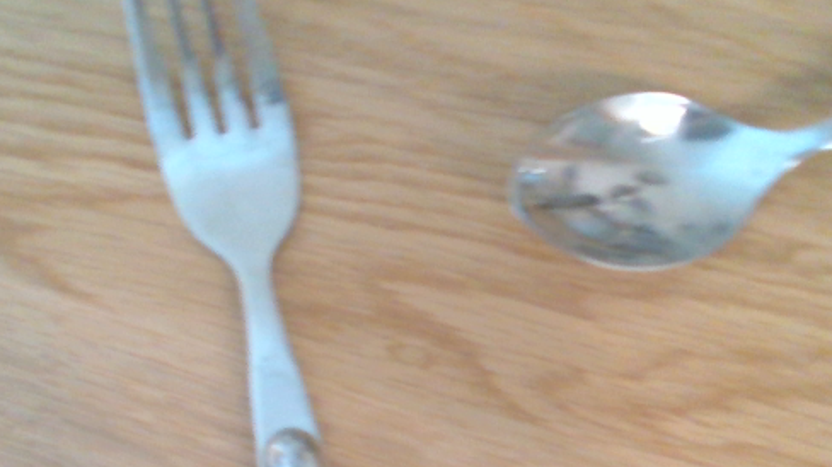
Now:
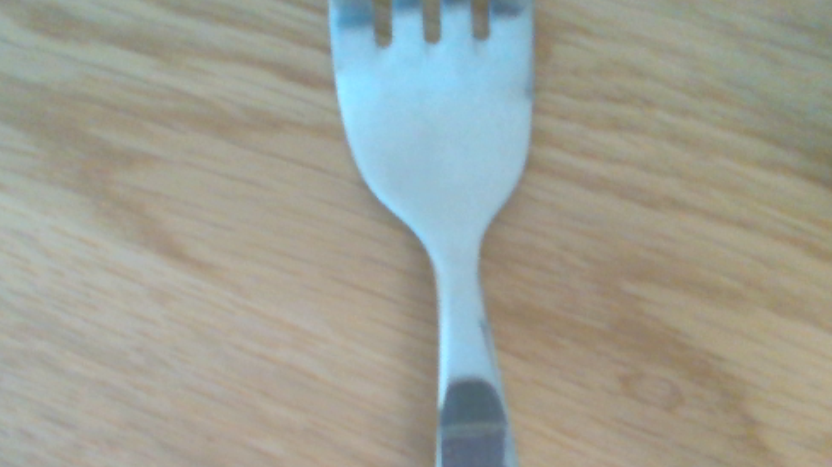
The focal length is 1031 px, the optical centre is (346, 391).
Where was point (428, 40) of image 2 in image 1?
[220, 131]
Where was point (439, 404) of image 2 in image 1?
[250, 374]
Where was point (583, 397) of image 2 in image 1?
[362, 364]
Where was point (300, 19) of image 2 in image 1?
[132, 126]
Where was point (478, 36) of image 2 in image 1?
[254, 126]
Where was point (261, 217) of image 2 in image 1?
[124, 259]
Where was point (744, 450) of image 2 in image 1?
[480, 391]
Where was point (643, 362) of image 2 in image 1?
[402, 335]
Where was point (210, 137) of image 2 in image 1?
[84, 208]
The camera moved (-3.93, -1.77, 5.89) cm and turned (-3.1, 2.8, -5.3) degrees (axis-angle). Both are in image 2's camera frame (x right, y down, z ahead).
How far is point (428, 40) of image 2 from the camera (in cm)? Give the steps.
Match in image 1: (220, 131)
Lens distortion: small
Corrected for the turn = (220, 131) rotated by (3.1, -2.8, 5.3) degrees = (194, 56)
Parallax in x = 194 - 428 = -234 px
Pixels from centre = 194 - 346 = -152 px
Depth = (focal length · move right - pixels from centre · move ahead) / parallax = (1031 · (-3.93) - (-152) · 5.89) / (-234) = (-4051.83 - (-895.28)) / (-234) = -3156.55 / (-234) = 13.5 cm
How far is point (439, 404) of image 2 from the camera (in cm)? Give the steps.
Match in image 1: (250, 374)
Lens distortion: small
Corrected for the turn = (250, 374) rotated by (3.1, -2.8, 5.3) degrees = (203, 307)
Parallax in x = 203 - 439 = -236 px
Pixels from centre = 203 - 346 = -143 px
Depth = (focal length · move right - pixels from centre · move ahead) / parallax = (1031 · (-3.93) - (-143) · 5.89) / (-236) = (-4051.83 - (-842.27)) / (-236) = -3209.56 / (-236) = 13.6 cm
